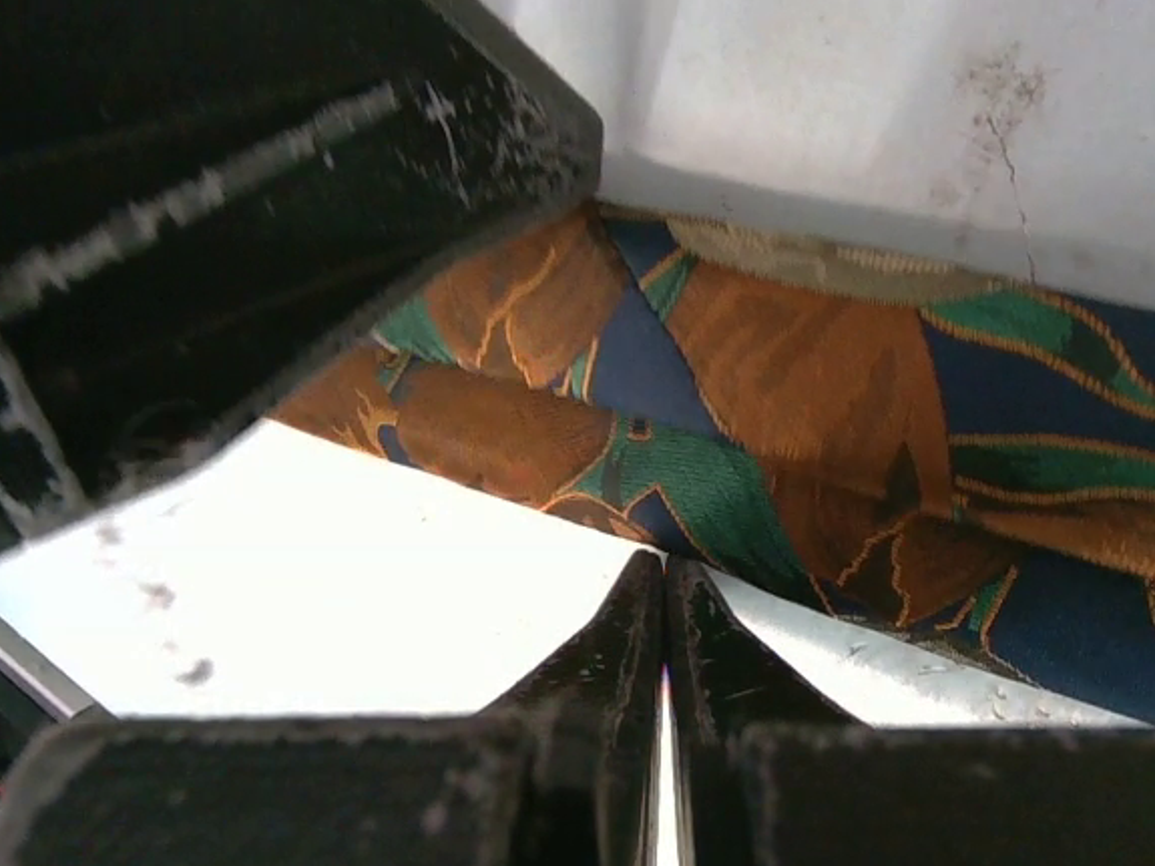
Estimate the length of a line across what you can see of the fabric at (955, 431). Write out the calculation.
Real span ≈ 5.0 cm
Edge pixels: (892, 631), (1004, 281)
Apparent span = √((1004 − 892)² + (631 − 281)²) = 367 px
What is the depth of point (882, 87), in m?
0.11
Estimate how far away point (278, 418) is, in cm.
17.7
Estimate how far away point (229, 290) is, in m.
0.09
